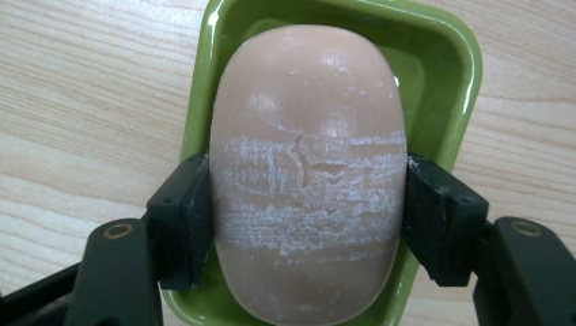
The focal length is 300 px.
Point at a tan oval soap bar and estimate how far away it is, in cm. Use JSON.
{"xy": [309, 139], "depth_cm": 7.1}
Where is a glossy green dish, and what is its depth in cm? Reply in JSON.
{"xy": [424, 41], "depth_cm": 10.3}
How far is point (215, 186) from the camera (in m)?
0.08
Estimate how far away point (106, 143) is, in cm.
13.4
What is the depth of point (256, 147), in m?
0.07
